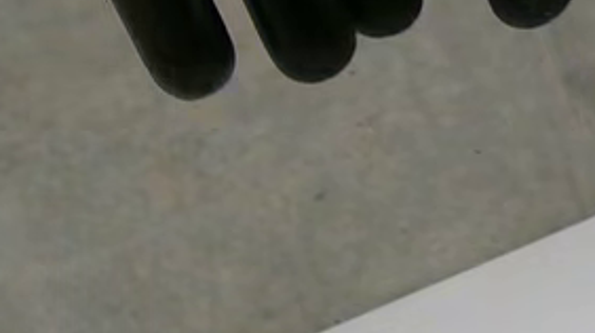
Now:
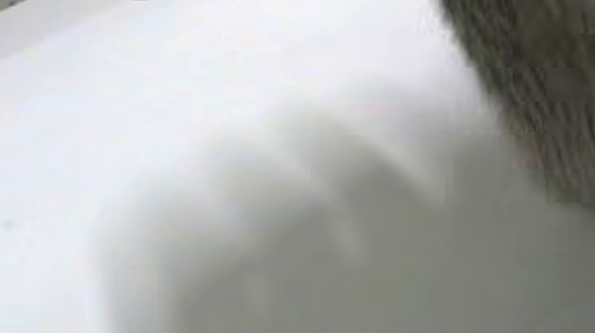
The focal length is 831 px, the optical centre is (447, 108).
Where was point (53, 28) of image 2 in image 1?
out of view
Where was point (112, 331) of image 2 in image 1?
out of view
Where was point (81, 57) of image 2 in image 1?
out of view
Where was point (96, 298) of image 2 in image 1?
out of view
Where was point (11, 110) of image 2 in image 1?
out of view
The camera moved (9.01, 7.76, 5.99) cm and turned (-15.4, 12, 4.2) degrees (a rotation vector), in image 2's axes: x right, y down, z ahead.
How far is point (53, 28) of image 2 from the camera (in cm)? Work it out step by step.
Match in image 1: out of view, so can't triangulate
Depth by eye ~ 50.1 cm
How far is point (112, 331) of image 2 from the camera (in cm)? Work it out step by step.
Match in image 1: out of view, so can't triangulate
Depth by eye ~ 27.7 cm
